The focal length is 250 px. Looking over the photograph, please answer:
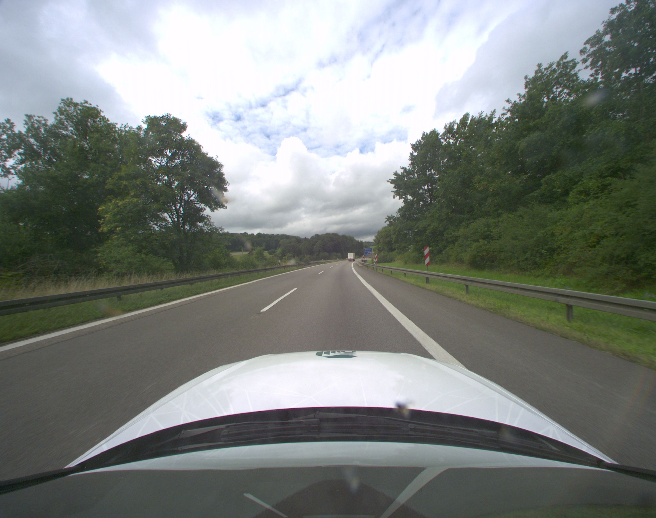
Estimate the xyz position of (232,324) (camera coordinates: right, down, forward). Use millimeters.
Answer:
(-2299, 1527, 5637)

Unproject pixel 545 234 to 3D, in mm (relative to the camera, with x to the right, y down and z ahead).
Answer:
(10147, -1089, 11714)

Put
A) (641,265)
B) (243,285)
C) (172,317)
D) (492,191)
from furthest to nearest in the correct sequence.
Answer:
(492,191) > (243,285) > (641,265) > (172,317)

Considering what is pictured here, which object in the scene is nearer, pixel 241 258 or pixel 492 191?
pixel 492 191

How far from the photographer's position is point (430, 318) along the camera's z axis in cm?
619

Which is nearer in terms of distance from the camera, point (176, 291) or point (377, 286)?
point (176, 291)

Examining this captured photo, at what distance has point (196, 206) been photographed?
18.8 metres

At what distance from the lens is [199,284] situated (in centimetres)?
1261

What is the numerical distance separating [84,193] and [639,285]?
31.3 metres

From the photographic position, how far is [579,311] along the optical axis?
231 inches

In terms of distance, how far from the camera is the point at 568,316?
541cm

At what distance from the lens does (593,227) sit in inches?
362

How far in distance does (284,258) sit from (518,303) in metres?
35.3

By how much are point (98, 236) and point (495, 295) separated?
29839mm

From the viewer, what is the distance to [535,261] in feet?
41.1

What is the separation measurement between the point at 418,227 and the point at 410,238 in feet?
16.3

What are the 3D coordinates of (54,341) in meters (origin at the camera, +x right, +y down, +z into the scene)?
(-5.47, 1.62, 4.82)

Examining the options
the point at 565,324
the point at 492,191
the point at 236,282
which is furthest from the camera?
the point at 492,191

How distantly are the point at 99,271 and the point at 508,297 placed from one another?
884 inches

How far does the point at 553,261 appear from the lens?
11947 mm

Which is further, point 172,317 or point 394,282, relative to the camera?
point 394,282

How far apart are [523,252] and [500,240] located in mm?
2244

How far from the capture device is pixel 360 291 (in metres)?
11.2
